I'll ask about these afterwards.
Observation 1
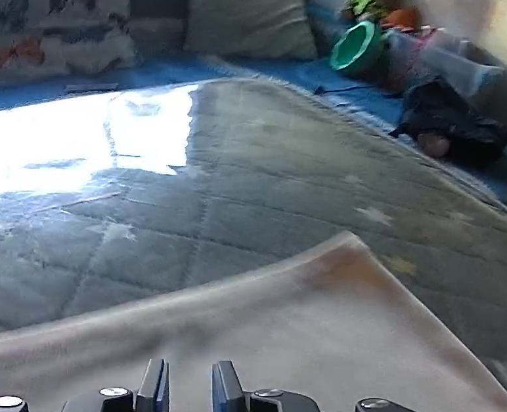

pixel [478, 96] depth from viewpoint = 1.71 m
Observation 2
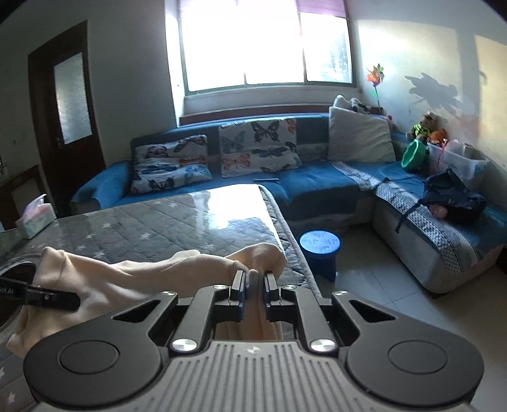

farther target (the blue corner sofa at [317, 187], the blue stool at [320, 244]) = The blue corner sofa
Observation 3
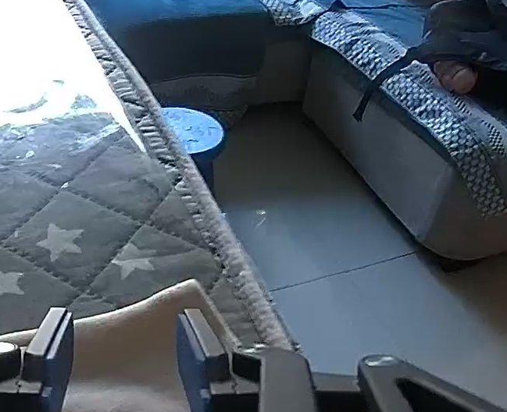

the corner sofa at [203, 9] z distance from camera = 1.50 m
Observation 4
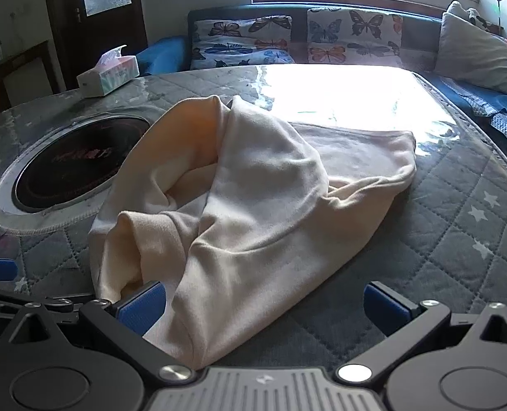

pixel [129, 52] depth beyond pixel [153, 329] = 1.90 m
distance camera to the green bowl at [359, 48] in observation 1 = 2.00 m
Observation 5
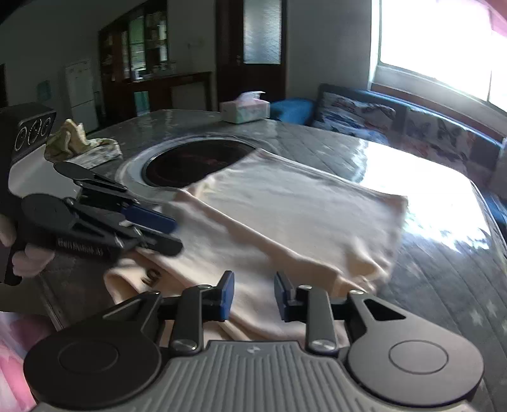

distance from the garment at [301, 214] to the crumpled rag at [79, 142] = 0.60 m
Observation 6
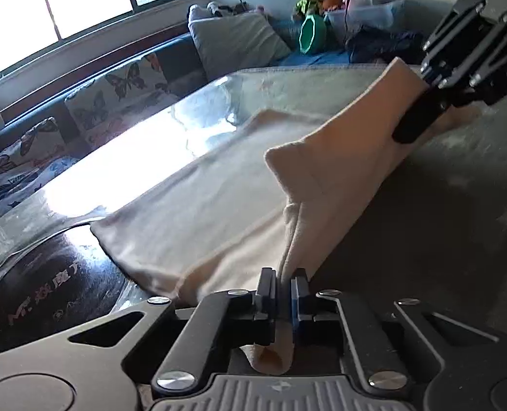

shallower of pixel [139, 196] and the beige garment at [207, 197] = The beige garment at [207, 197]
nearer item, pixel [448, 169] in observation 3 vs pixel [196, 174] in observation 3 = Pixel [196, 174] in observation 3
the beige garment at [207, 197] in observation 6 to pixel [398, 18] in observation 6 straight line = 1.92 m
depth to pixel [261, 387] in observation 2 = 0.04 m
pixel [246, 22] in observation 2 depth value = 2.01 m
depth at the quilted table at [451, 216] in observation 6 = 0.24 m
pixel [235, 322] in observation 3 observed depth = 0.25 m
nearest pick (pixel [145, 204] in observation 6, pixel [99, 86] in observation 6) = Pixel [145, 204] in observation 6
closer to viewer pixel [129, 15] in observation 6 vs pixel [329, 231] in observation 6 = Pixel [329, 231] in observation 6
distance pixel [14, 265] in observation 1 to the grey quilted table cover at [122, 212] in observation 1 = 0.08 m
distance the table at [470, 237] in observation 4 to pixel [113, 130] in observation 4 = 0.49 m
